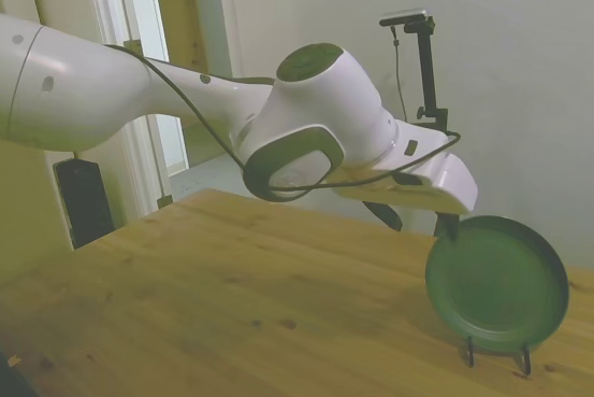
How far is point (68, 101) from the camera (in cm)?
35.3
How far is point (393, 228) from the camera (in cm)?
63.9
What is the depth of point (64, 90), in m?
0.350
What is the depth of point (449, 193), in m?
0.461
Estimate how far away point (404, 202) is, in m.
0.541
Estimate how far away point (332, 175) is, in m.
0.578
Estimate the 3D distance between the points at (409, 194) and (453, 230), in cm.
9.8
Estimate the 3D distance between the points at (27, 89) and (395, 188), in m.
0.411
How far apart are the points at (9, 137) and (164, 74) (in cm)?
16.5
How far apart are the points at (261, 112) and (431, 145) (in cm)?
18.9
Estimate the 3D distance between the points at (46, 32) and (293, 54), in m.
0.233
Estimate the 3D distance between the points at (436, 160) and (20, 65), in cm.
40.3
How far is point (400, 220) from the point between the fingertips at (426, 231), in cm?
4.2
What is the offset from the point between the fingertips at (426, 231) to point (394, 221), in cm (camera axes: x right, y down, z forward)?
-4.2, -1.3, 1.6
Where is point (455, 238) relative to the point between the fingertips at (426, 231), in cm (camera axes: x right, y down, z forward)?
2.1, -0.1, -4.7
